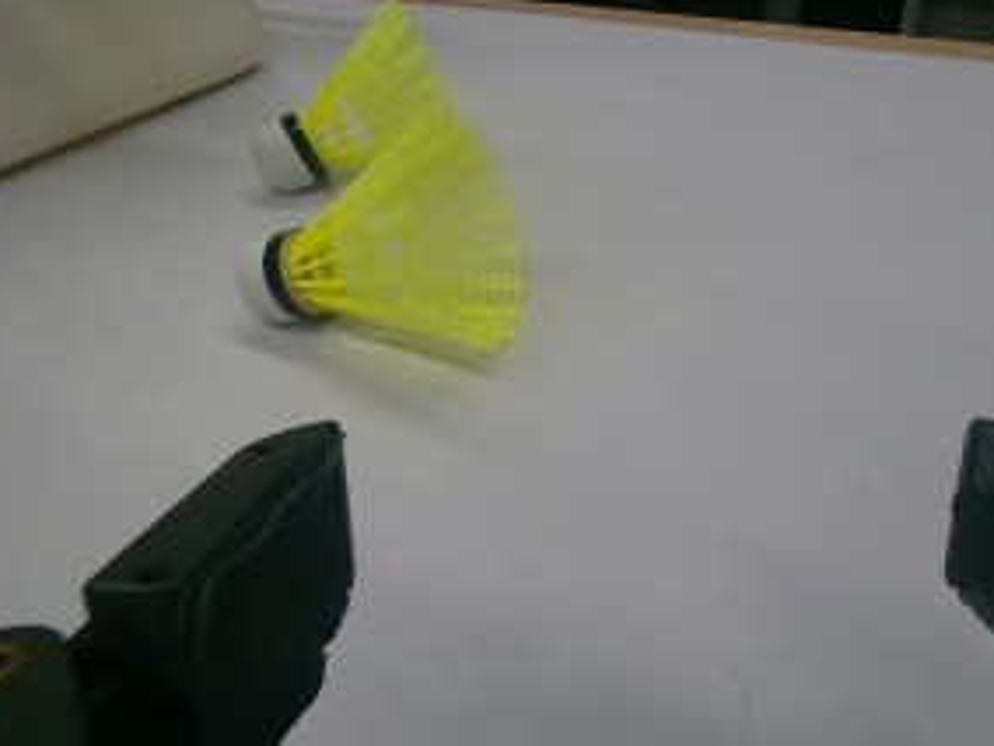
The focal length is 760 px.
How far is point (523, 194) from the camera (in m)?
0.293
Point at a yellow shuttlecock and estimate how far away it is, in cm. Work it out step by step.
Location: (379, 89)
Edges: (259, 172), (423, 47)
Apparent span = sqrt((423 - 259)^2 + (172 - 47)^2) = 206 px
Physical span: about 8.1 cm
Distance from the camera = focal length * physical span / apparent span = 760 * 8.1 / 206 = 29.9 cm
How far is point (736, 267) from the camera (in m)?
0.245
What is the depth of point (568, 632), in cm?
15.0
